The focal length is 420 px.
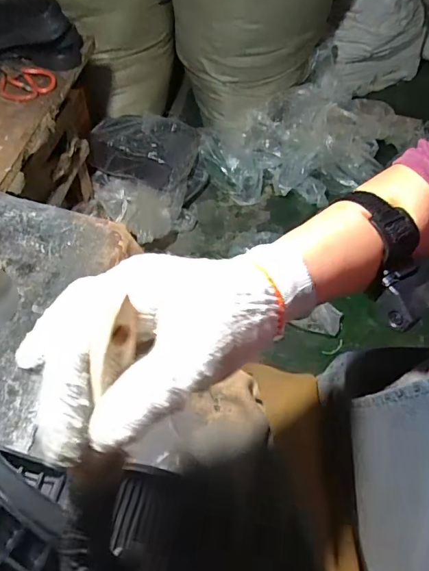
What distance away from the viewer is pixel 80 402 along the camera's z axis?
19.7 centimetres

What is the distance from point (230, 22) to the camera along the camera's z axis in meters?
1.071

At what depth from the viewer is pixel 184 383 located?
0.663ft

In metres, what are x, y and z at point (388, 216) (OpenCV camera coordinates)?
(0.132, -0.053, 0.309)

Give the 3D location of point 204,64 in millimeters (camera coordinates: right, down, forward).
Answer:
(-33, -744, 1327)

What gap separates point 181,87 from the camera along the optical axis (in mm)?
1458

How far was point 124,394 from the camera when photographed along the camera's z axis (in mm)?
202

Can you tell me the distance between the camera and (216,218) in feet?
4.284

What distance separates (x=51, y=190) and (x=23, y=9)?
37.7 centimetres

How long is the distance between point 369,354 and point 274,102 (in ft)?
3.897

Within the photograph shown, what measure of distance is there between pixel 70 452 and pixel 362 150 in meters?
1.338

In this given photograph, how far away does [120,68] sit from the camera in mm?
1277

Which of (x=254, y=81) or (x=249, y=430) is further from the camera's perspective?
(x=254, y=81)

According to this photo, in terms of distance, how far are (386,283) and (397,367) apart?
159mm

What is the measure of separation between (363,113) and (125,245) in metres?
1.155

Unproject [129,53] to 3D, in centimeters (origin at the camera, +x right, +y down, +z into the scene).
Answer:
(-27.0, -74.2, 126.1)

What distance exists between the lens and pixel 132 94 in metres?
1.345

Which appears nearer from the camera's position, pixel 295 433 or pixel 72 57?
pixel 295 433

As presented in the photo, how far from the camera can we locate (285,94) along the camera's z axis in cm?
138.5

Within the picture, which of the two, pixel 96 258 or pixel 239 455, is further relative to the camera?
pixel 96 258

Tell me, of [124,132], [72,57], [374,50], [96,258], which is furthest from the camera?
[374,50]

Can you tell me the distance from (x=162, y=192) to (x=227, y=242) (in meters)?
0.242

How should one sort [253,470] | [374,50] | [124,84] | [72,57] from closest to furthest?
[253,470] → [72,57] → [124,84] → [374,50]
